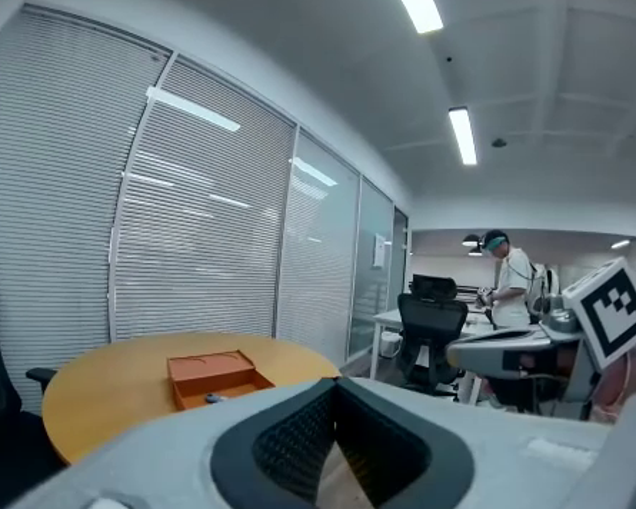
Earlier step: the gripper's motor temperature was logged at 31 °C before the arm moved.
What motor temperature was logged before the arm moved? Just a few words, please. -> It was 31 °C.
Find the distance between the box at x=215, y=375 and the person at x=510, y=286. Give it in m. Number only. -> 1.91
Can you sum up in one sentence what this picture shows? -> A wide-angle view from a gripper shows an office with a round wooden-topped table, a row of glass partitions with blinds, and some robotic equipment on the right.
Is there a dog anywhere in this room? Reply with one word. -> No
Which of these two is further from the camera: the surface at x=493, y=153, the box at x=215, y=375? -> surface at x=493, y=153
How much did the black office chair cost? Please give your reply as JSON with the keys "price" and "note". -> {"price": null, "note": "The chair's price can't be told from the photo."}
